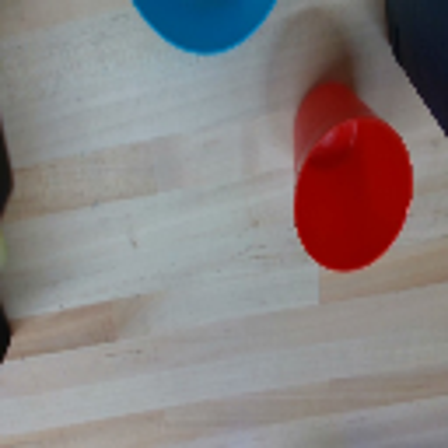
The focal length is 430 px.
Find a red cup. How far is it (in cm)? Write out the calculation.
Pixel: (355, 180)
Edge pixels: (299, 178), (411, 178)
Size in pixels = 411 - 299 = 112 px
Real size ≈ 8.3 cm
Distance = focal length × real size / size in pixels = 430 × 8.3 / 112 = 31.9 cm
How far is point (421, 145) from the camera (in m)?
0.356
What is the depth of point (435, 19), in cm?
23.1
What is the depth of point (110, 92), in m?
0.340
